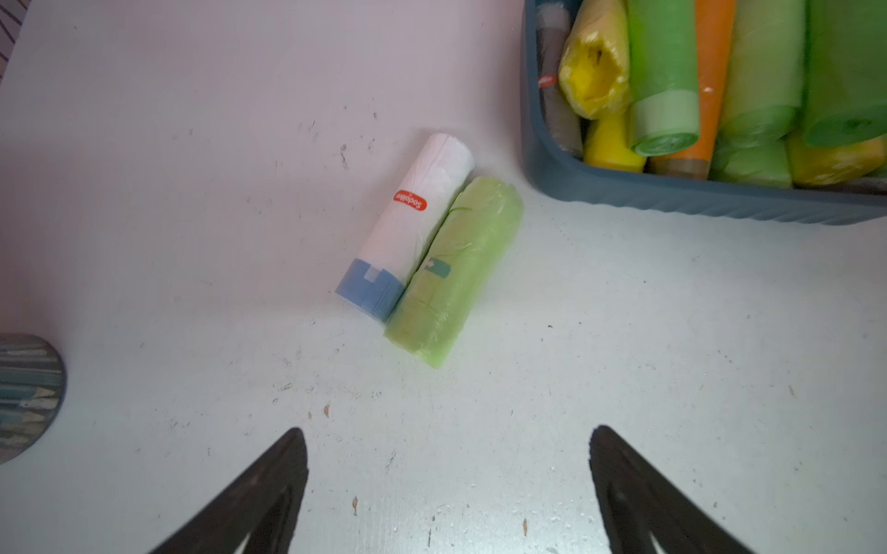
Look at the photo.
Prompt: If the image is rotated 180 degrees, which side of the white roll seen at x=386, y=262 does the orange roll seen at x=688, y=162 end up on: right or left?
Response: left

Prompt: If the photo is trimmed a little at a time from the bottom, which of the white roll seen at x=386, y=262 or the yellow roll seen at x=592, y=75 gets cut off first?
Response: the white roll

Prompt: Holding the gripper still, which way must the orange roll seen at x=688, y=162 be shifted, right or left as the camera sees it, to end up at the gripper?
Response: left

